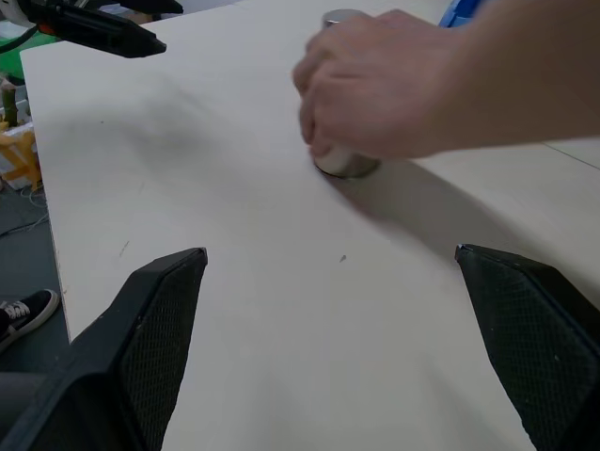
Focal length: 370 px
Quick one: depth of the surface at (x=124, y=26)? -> 29.3 centimetres
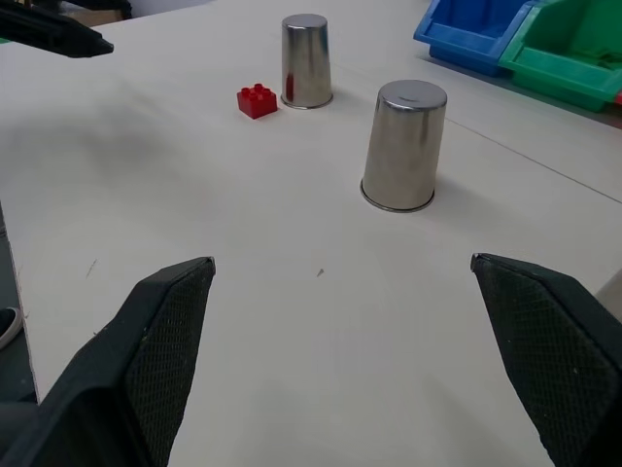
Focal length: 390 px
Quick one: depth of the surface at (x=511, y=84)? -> 44.9 centimetres
